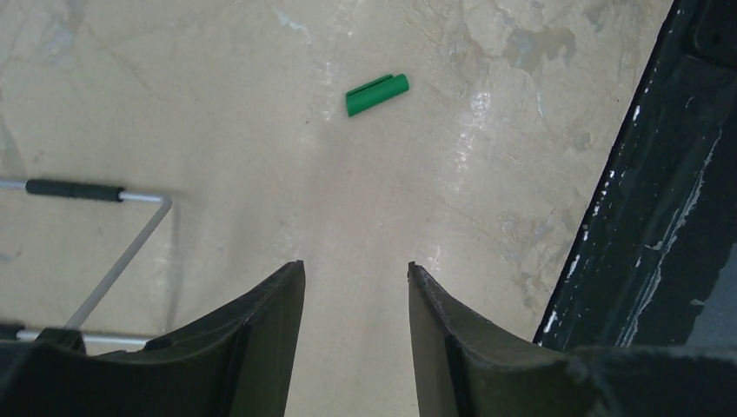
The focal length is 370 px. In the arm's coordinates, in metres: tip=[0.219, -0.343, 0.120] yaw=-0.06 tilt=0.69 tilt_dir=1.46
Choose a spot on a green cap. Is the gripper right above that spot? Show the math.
Green cap: at (390, 86)
Going straight down, the gripper lands at: (353, 223)
Offset right in the picture ≈ 0.022 m
Offset up in the picture ≈ 0.088 m
Picture right, in the arm's axes = (cos(yaw), sin(yaw)) = (cos(-0.06), sin(-0.06)) = (0.998, -0.060)
Picture up, in the arm's axes = (-sin(yaw), cos(yaw)) = (0.060, 0.998)
Move = offset right · picture right + offset up · picture up = 0.022 · (0.998, -0.060) + 0.088 · (0.060, 0.998) = (0.027, 0.087) m
Goal = tip + move = (0.219, -0.343) + (0.027, 0.087) = (0.246, -0.256) m
Length of the move = √(0.027² + 0.087²) = 0.091 m
Lined up (within 0.02 m)? 0.091 ≥ 0.02, so no
